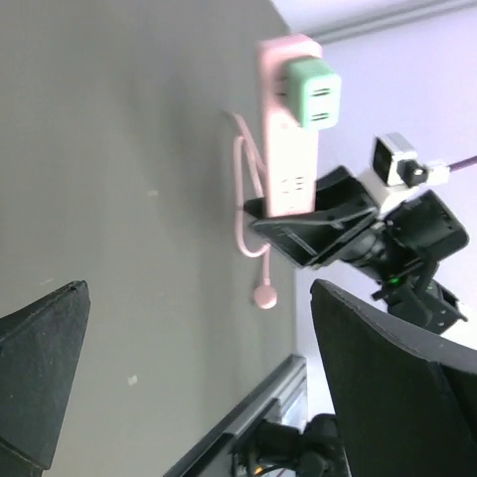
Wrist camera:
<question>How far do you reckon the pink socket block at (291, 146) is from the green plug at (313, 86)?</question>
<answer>3.2 in</answer>
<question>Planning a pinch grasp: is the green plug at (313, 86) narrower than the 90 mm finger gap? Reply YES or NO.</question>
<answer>YES</answer>
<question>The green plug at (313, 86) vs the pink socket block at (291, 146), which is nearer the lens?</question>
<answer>the green plug</answer>
